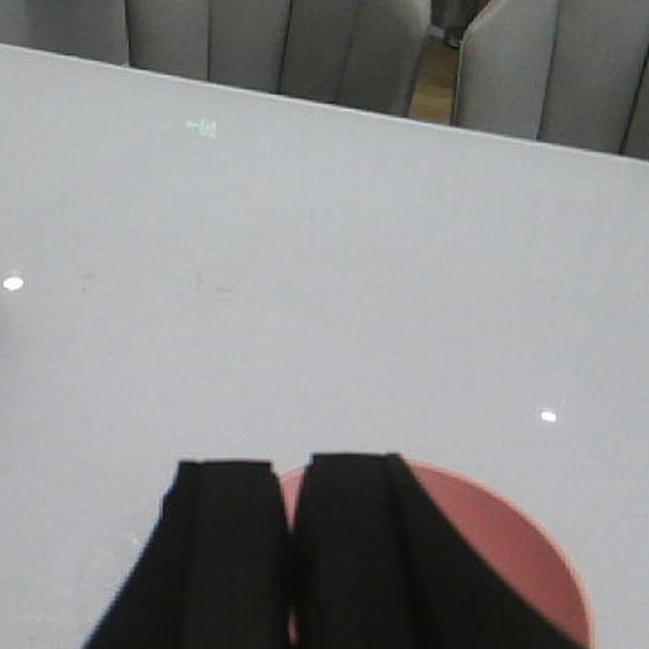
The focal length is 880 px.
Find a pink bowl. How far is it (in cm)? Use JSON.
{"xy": [512, 542], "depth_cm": 35.1}
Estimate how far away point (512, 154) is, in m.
0.831
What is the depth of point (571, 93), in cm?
125.1
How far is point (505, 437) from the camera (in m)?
0.480
